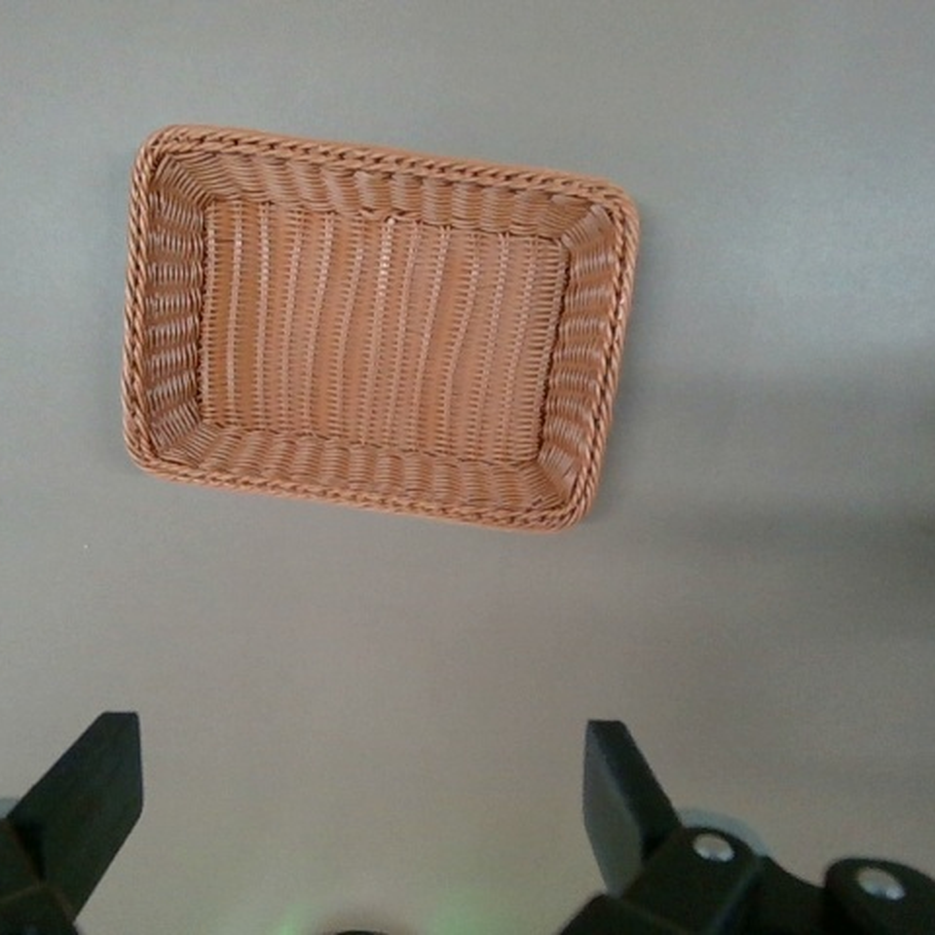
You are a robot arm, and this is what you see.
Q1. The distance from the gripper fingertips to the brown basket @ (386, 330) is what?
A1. 43.6 centimeters

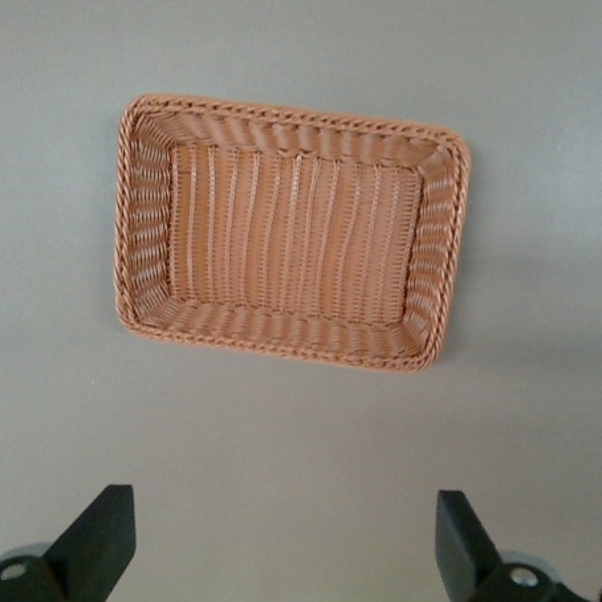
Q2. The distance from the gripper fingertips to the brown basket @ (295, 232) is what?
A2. 42.4 centimeters

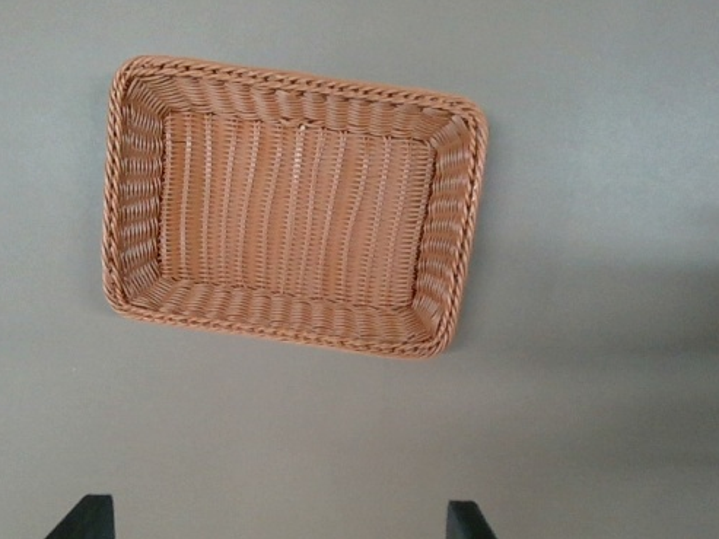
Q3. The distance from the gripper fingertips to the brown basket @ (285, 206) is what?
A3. 44.0 centimeters

